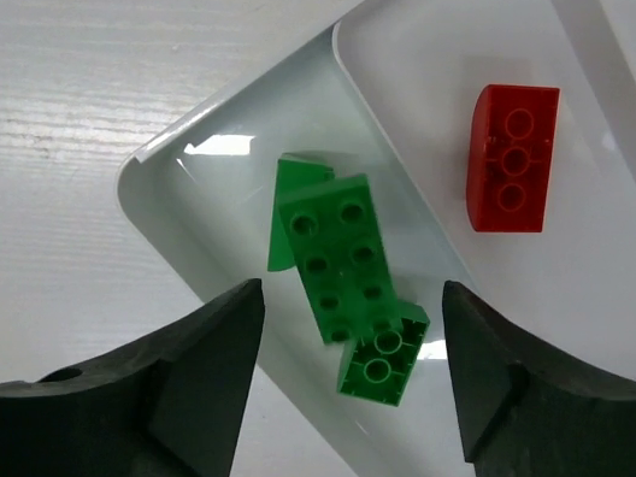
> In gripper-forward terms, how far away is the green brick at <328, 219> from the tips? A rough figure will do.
0.03 metres
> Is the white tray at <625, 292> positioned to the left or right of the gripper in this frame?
Right
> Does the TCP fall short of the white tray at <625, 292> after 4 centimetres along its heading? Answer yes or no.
Yes
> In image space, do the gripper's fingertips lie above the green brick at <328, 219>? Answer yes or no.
No
